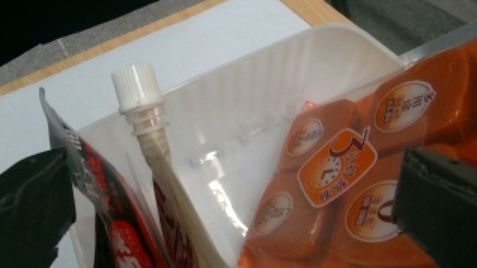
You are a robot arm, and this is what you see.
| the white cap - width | 1.6cm |
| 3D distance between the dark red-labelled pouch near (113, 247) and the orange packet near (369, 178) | 13.4cm |
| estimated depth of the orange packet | 17.5cm |
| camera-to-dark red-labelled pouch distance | 12.6cm |
